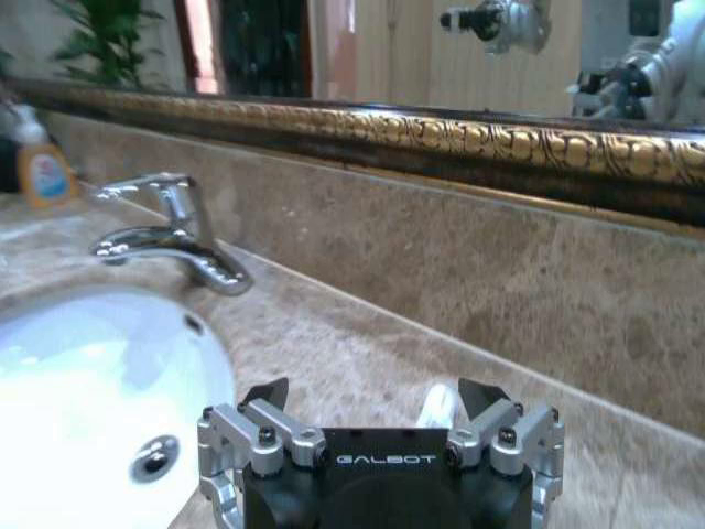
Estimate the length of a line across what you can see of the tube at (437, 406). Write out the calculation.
Real size ≈ 3.1 cm
Edge pixels: (424, 402), (458, 413)
Apparent size = √((458 - 424)² + (413 - 402)²) = 36 px
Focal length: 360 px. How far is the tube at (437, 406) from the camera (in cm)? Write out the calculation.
Distance from the camera = focal length · real size / apparent size = 360 · 3.1 / 36 = 31.0 cm
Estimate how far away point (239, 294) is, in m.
0.486
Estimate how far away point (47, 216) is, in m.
0.688
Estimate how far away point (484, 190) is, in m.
0.327
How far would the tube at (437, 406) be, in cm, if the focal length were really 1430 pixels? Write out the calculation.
Distance from the camera = focal length · real size / apparent size = 1430 · 3.1 / 36 = 123.1 cm
